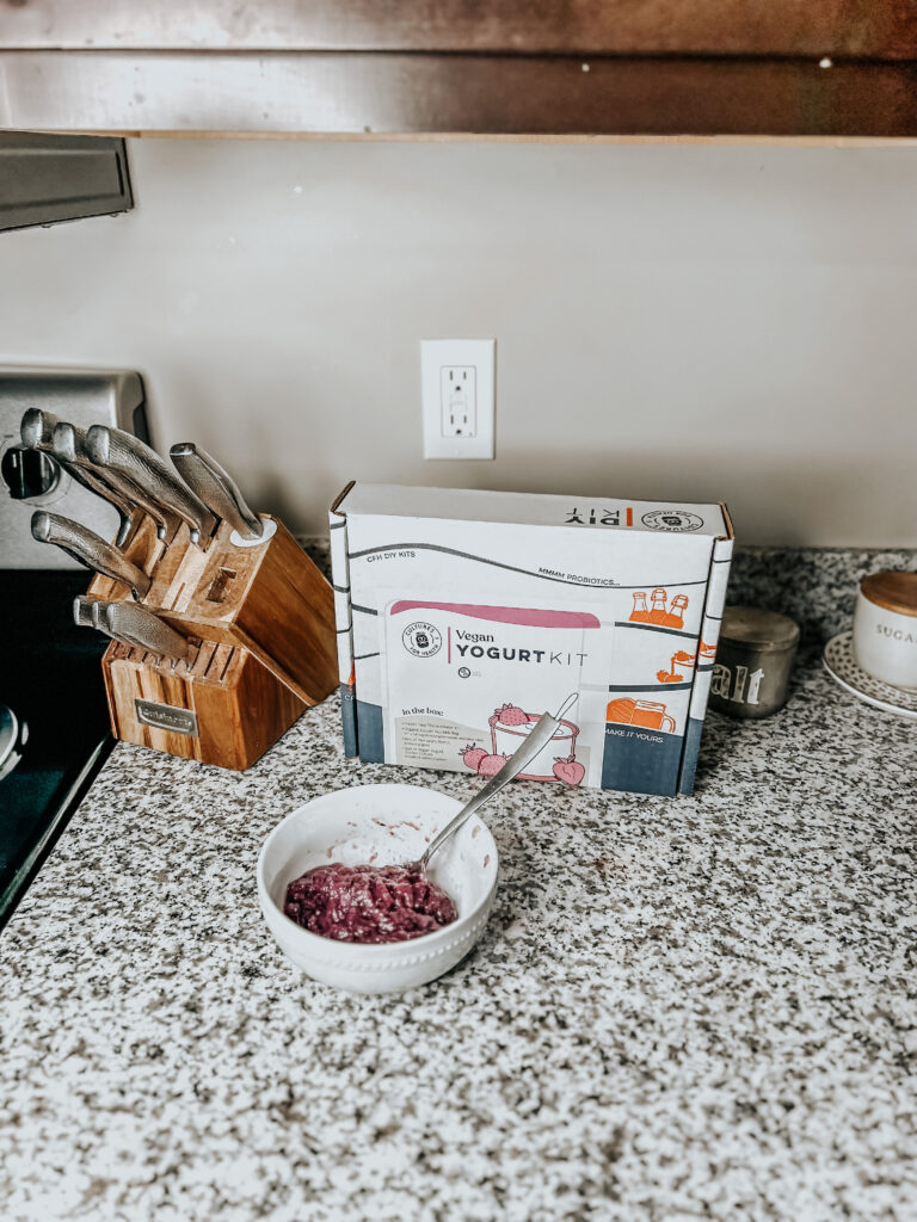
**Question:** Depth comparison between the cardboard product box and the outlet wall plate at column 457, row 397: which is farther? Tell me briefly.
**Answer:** Farther: the outlet wall plate

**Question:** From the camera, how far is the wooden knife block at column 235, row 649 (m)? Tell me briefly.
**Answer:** 0.945 metres from the camera.

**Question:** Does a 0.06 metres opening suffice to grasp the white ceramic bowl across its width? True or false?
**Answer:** False.

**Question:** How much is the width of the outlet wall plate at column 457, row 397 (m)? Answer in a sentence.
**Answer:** That'd be about 0.062 metres.

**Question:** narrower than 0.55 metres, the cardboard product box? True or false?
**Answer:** True.

